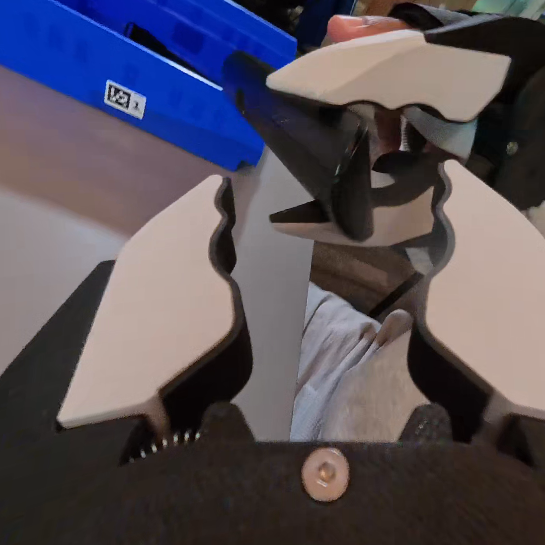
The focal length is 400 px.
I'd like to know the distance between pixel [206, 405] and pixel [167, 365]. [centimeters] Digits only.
1.0
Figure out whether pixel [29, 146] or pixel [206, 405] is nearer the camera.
pixel [206, 405]
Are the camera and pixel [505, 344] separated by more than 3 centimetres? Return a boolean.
true
